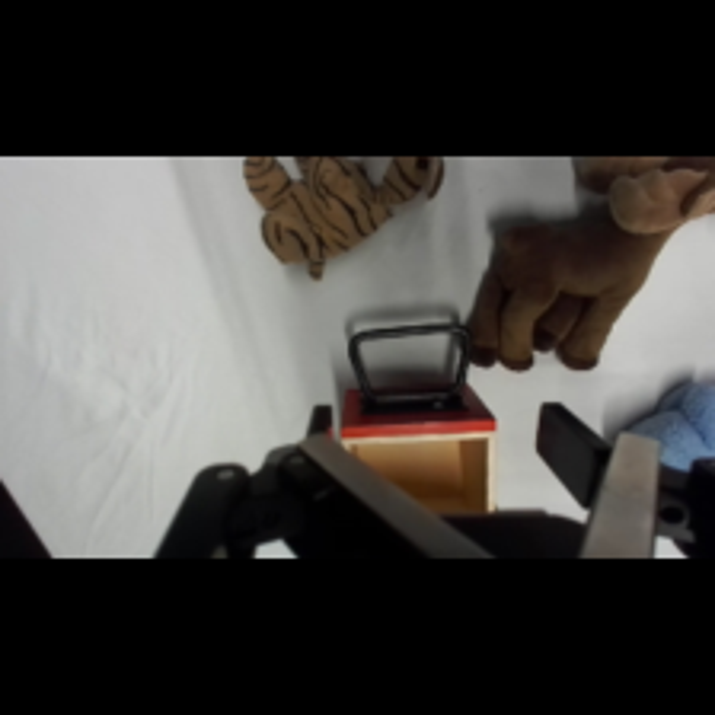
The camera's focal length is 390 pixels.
The spot at (525, 391) vs the spot at (346, 480), which is nearer the lens? spot at (346, 480)
Is it the case that the spot at (288, 531) lies farther from the camera than the spot at (173, 218)? No.
depth from camera for the spot at (148, 320)
Answer in cm. Digits only. 35.7
